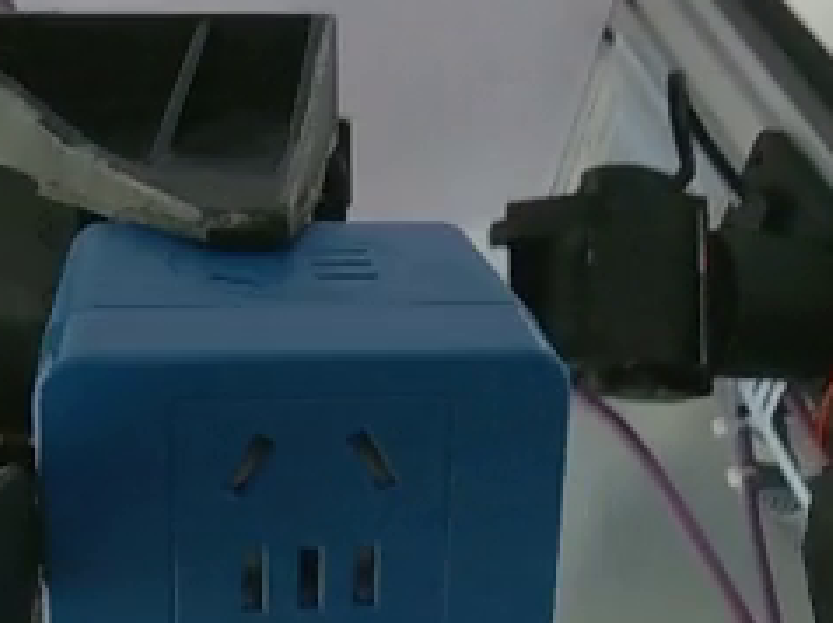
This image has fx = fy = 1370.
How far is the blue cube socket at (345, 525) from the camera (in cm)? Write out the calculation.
Real span ≈ 5.7 cm
Edges: (43, 525), (558, 525)
Apparent span = 558 - 43 = 515 px
Depth = focal length · real span / apparent span = 1370 · 5.7 / 515 = 15.2 cm
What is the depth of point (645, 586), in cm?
75.3
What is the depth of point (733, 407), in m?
0.666
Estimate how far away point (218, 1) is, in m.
0.779
